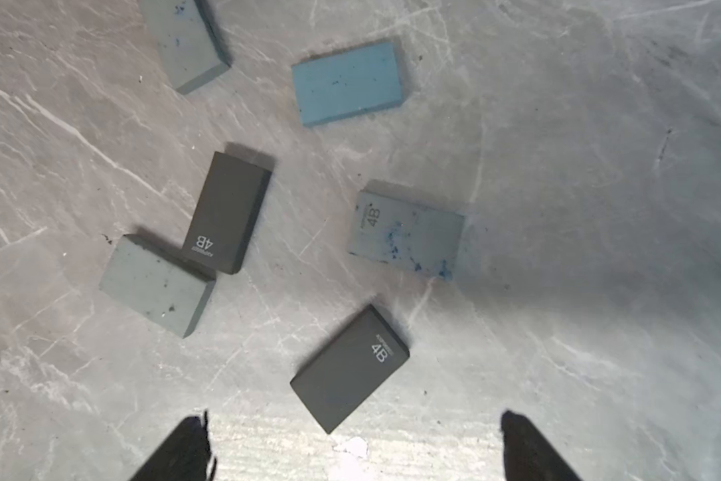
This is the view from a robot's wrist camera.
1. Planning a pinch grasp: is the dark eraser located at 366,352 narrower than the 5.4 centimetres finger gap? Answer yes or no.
yes
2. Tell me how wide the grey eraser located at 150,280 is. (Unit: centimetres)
2.5 centimetres
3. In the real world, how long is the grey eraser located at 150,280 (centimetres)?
4.7 centimetres
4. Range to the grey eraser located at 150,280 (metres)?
0.192 metres
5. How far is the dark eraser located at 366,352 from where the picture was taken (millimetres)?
180 millimetres
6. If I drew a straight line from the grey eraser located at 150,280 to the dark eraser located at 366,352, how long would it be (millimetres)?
96 millimetres
